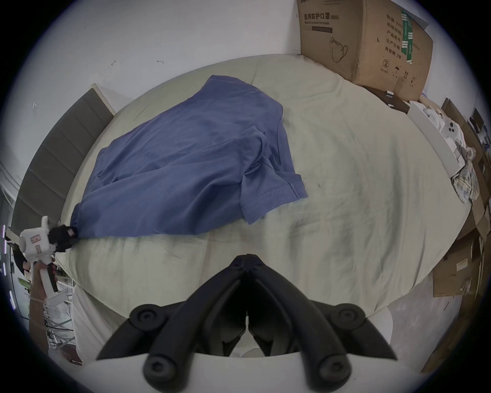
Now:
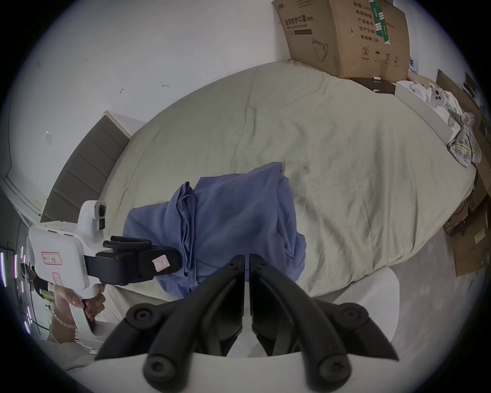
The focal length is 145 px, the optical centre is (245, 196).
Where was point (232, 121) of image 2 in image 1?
[229, 107]
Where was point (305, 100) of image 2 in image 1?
[318, 98]
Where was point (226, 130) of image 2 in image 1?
[220, 116]
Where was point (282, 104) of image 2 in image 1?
[292, 97]
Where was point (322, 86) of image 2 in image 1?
[336, 87]
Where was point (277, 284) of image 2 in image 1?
on the gripper
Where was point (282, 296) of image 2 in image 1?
on the gripper
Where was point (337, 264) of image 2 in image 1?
hidden
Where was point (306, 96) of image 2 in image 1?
[319, 94]
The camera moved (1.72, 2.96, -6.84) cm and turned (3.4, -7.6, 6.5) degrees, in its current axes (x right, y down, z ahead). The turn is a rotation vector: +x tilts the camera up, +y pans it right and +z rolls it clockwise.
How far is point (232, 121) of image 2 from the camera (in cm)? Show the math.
Same point in image 1: (229, 107)
Lens distortion: too large to triangulate
Depth by eye ≈ 38.4 cm
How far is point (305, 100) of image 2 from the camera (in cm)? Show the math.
Same point in image 1: (318, 98)
Lens distortion: too large to triangulate
Depth by eye ≈ 33.4 cm
